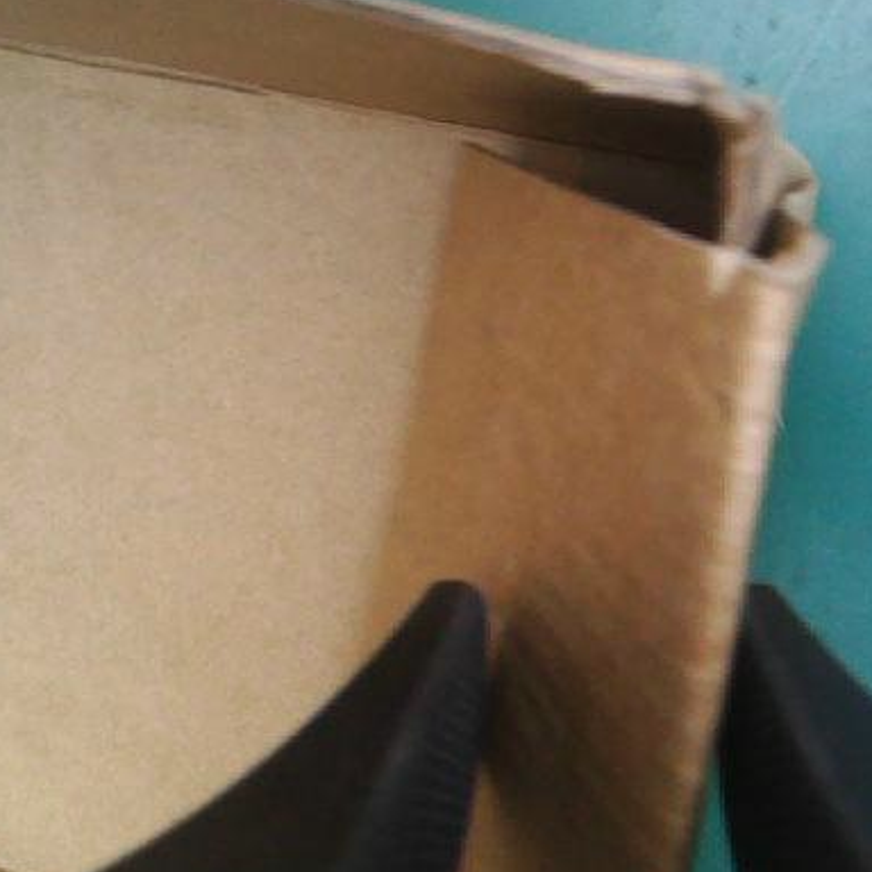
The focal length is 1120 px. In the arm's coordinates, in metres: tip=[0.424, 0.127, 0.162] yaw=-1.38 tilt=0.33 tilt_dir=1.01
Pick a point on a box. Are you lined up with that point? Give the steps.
Box: at (296, 298)
Spot straight below the gripper: (701, 497)
Error right in the picture ≈ -0.073 m
Error up in the picture ≈ 0.033 m
Picture right, in the arm's axes = (cos(yaw), sin(yaw)) = (cos(-1.38), sin(-1.38)) = (0.190, -0.982)
Picture up, in the arm's axes = (-sin(yaw), cos(yaw)) = (0.982, 0.190)
Move = error right × picture right + error up × picture up = -0.073 × (0.190, -0.982) + 0.033 × (0.982, 0.190) = (0.019, 0.078) m
Goal = tip + move = (0.424, 0.127) + (0.019, 0.078) = (0.443, 0.205) m
Length of the move = √(0.019² + 0.078²) = 0.080 m
Lined up (within 0.02 m)? 0.080 ≥ 0.02, so no
